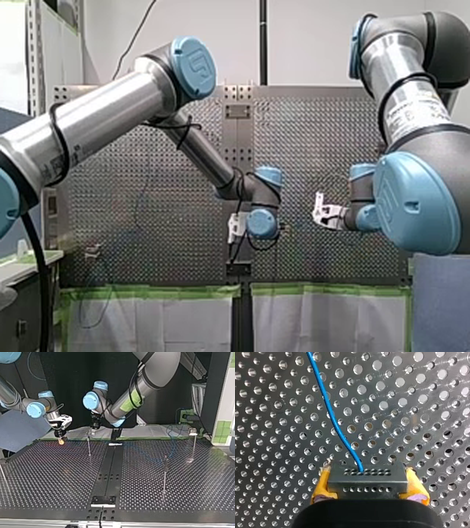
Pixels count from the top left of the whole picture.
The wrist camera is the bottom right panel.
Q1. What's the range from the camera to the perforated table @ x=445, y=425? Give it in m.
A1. Around 0.222 meters

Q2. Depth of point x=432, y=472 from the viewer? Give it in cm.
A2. Around 24.3 centimeters

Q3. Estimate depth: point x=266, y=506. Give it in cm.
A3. Around 31.2 centimeters

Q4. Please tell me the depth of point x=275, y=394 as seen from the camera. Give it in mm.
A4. Around 258 millimeters

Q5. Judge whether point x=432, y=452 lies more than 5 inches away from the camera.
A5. Yes

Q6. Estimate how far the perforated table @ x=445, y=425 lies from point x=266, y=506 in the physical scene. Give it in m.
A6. Around 0.256 meters

